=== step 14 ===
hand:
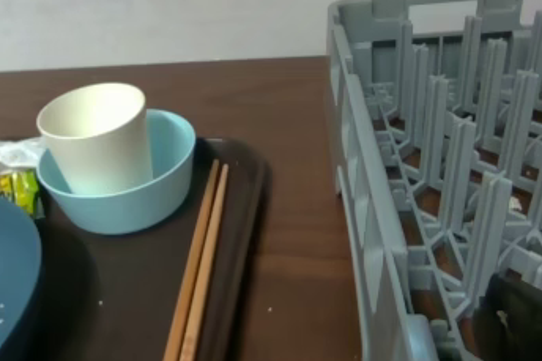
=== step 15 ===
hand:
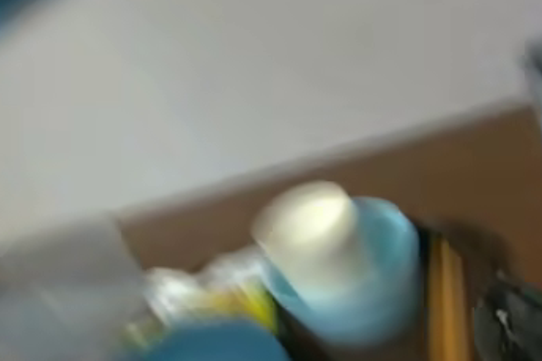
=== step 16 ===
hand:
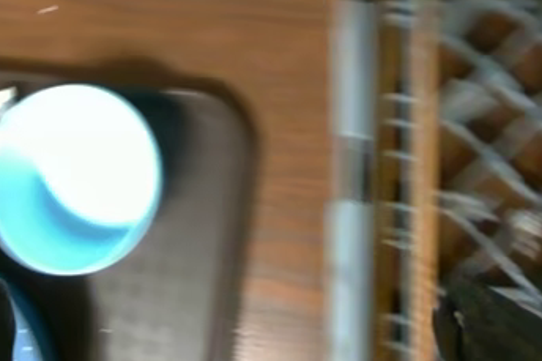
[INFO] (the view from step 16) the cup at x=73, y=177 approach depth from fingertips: 0.242 m.
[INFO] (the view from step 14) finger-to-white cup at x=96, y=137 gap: 0.247 m.
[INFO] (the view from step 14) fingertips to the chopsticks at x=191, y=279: 0.232 m.
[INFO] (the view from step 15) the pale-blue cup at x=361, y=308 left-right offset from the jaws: Right 0.099 m.
